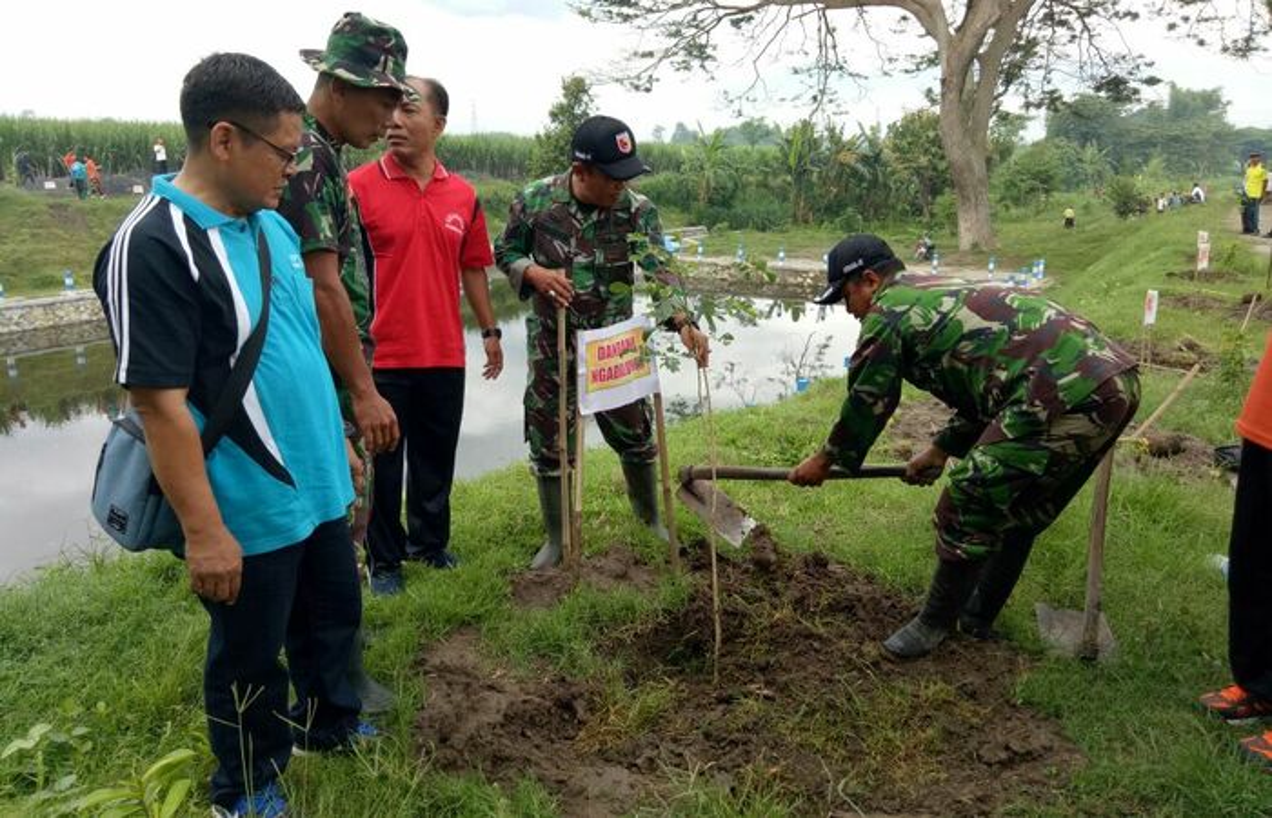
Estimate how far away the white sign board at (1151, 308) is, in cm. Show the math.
Edge pixels: (1152, 289), (1149, 326)
Actual size ≈ 27.3 cm
Size in the image = √((1152 - 1149)² + (326 - 289)²) = 37 px
Focal length ≈ 860 px
Depth = focal length · actual size / size in the image = 860 · 27.3 / 37 = 634.5 cm
